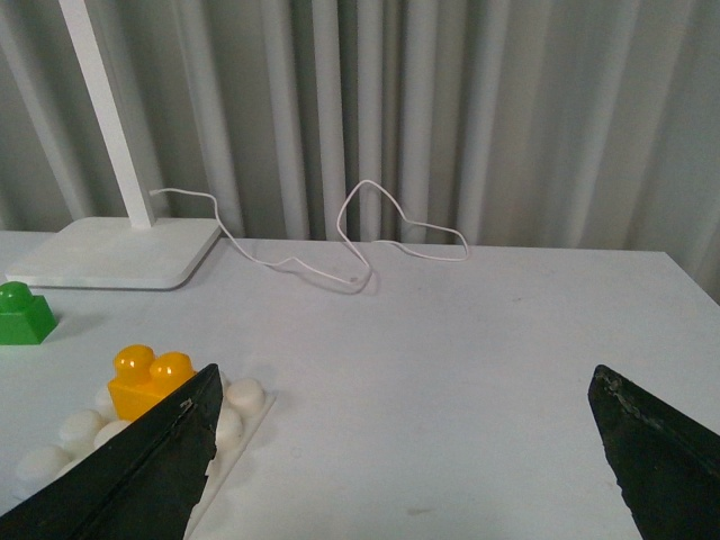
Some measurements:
Horizontal alignment with the block @ (28, 321) requires moving which way, left or right? Answer: left
What distance along the pointing axis separates the jaws from the block @ (28, 321)? Use centimeters. Answer: 26.0cm
